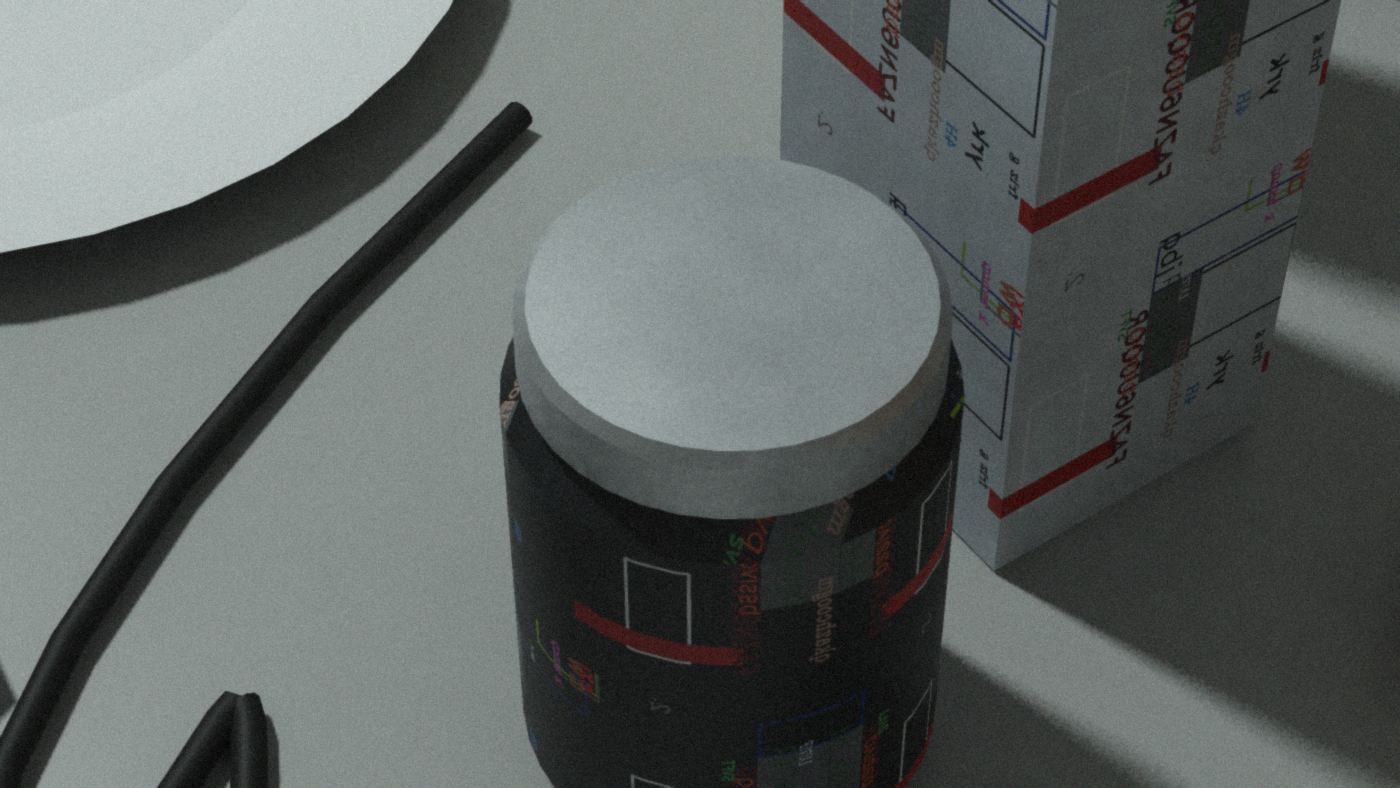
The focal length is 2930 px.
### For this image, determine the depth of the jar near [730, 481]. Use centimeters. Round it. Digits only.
43

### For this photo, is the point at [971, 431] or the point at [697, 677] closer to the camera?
point at [697, 677]

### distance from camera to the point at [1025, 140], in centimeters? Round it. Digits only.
48

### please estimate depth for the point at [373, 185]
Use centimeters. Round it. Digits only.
62

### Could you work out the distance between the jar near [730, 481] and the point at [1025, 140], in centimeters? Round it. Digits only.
8

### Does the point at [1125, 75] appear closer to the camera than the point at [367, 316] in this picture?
yes

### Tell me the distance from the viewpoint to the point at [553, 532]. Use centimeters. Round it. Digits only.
46

